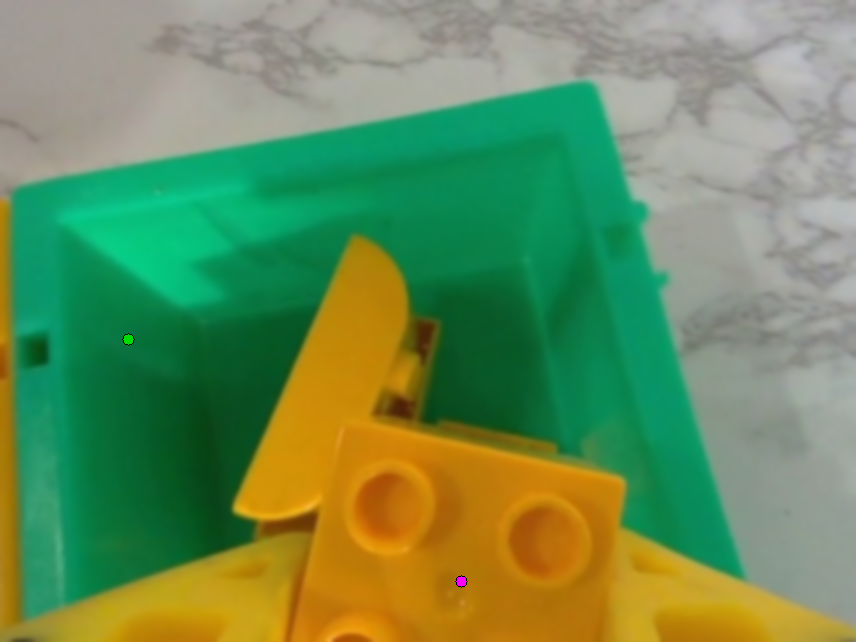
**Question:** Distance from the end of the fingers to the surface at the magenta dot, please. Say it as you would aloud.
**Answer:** two centimetres

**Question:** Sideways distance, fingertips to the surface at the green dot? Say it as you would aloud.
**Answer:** left by seven centimetres

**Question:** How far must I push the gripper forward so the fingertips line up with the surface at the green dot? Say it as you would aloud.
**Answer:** seven centimetres

